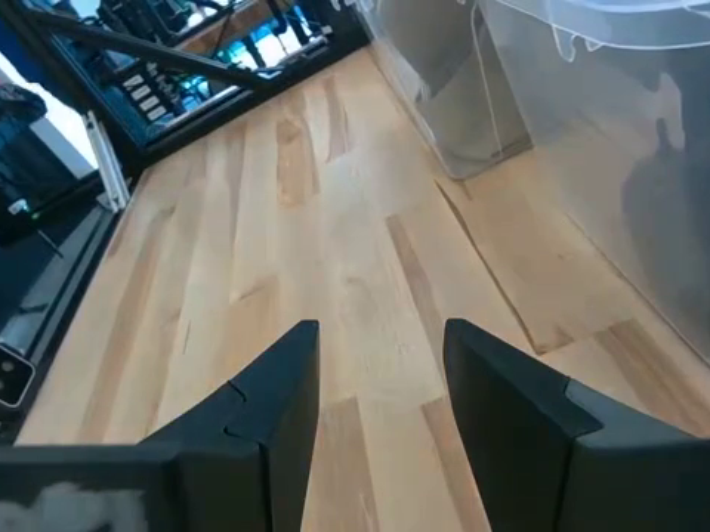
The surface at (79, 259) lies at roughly 576 mm from the camera.
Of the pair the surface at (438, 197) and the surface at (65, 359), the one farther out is the surface at (65, 359).
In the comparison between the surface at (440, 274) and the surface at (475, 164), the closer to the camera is the surface at (440, 274).
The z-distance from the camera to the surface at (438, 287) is 273 mm.
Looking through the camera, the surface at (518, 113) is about 308 mm away.
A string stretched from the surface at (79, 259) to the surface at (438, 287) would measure 488 mm.
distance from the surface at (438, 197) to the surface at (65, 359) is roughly 343 mm
